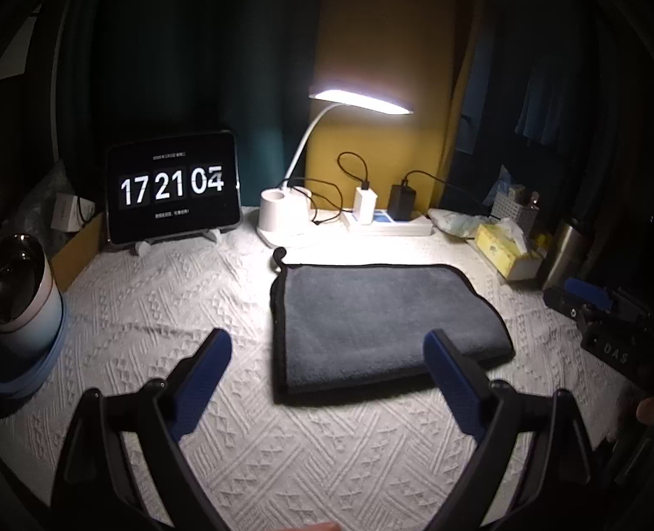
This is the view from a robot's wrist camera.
* **farther from lens, the spot at (x=278, y=251) or the spot at (x=214, y=458):** the spot at (x=278, y=251)
* **the spot at (x=499, y=184) compared to the spot at (x=446, y=329), nearer:** the spot at (x=446, y=329)
* **the spot at (x=154, y=195) distance to camera:** 36 centimetres
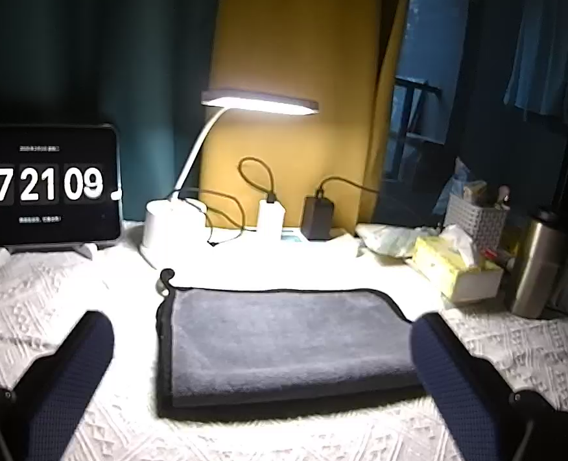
* **farther from lens, the spot at (x=546, y=412) or the spot at (x=481, y=112):** the spot at (x=481, y=112)
* **the spot at (x=106, y=201) compared to the spot at (x=62, y=358), nearer:** the spot at (x=62, y=358)
* **the spot at (x=437, y=273) distance to camera:** 57 centimetres
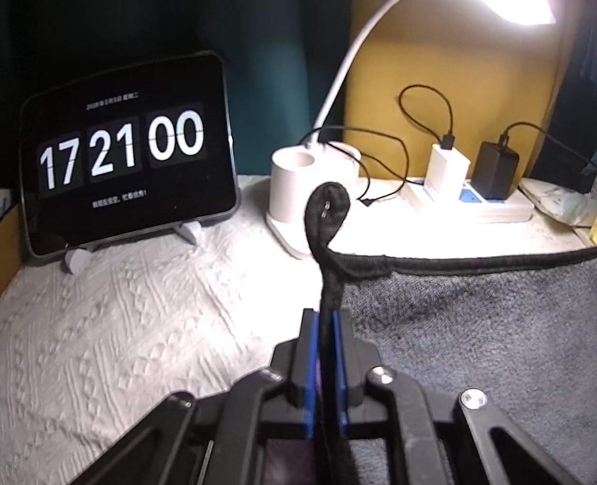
* **farther from lens, the spot at (x=145, y=308) or the spot at (x=300, y=388):** the spot at (x=145, y=308)
* **the spot at (x=202, y=53) compared to the spot at (x=187, y=420), nearer:** the spot at (x=187, y=420)
* **the spot at (x=364, y=329) distance to camera:** 12 centimetres
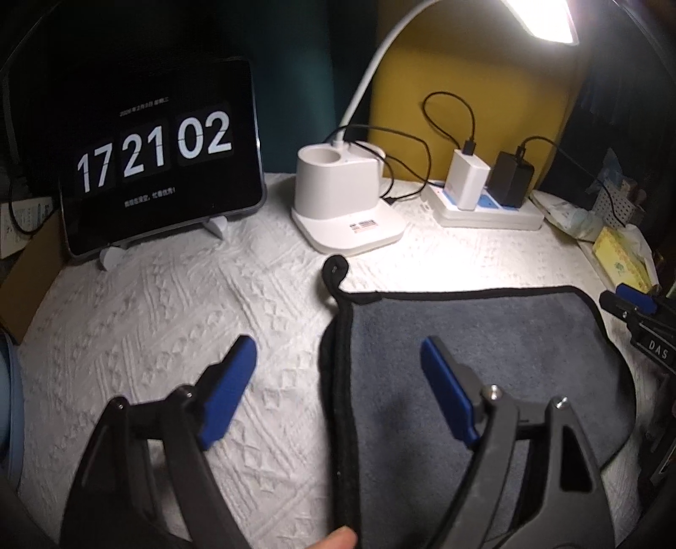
* **farther from lens, the spot at (x=440, y=461) or the spot at (x=228, y=140):** the spot at (x=228, y=140)
* **the spot at (x=177, y=381) compared to the spot at (x=221, y=246), nearer:** the spot at (x=177, y=381)
* **the spot at (x=406, y=188) distance to camera:** 33 centimetres
